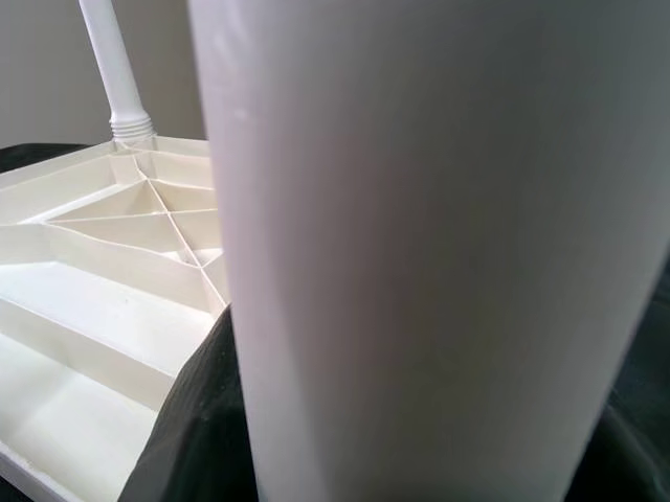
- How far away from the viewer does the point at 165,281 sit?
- 25.2 cm
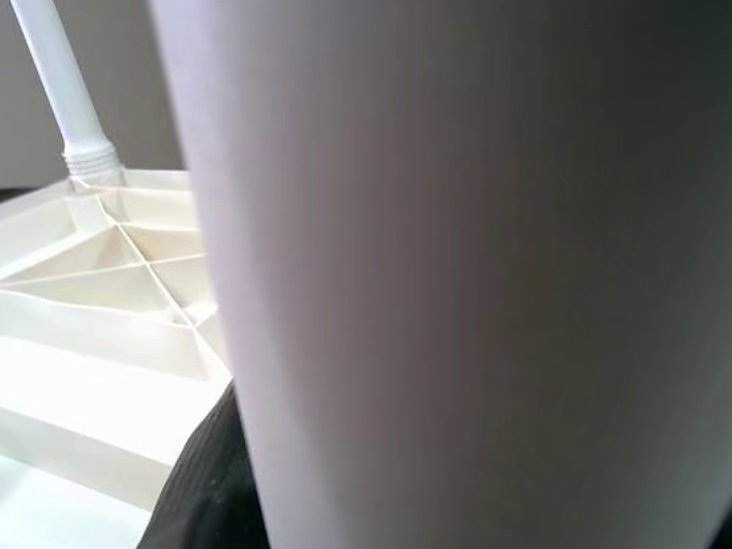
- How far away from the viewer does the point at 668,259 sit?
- 4.2 cm
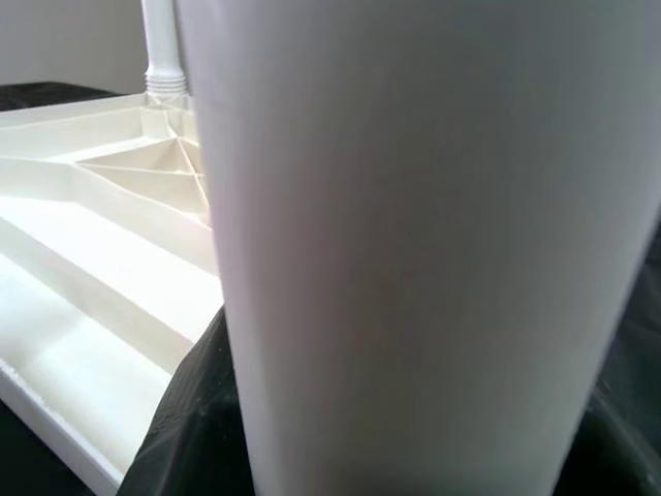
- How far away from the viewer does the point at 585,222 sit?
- 4.9 cm
